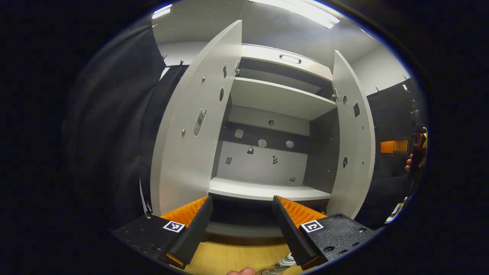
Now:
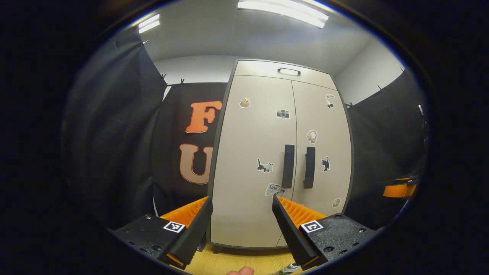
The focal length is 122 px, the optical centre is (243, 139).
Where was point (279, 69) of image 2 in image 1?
[280, 56]
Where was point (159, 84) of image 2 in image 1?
[159, 64]
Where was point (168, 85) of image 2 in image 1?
[166, 66]
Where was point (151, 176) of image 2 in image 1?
[139, 156]
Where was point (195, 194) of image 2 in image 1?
hidden
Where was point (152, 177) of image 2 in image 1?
[141, 157]
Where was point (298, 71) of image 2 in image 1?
[299, 60]
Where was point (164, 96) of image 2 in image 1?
[162, 76]
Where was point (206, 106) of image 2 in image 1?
hidden
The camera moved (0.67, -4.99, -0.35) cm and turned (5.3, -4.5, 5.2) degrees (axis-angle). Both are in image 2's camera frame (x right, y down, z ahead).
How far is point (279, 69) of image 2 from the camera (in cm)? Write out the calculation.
In image 1: (280, 56)
Lens distortion: too large to triangulate
Depth by eye ≈ 47.4 cm
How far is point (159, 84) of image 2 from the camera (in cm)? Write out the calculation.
In image 1: (159, 64)
Lens distortion: too large to triangulate
Depth by eye ≈ 77.2 cm
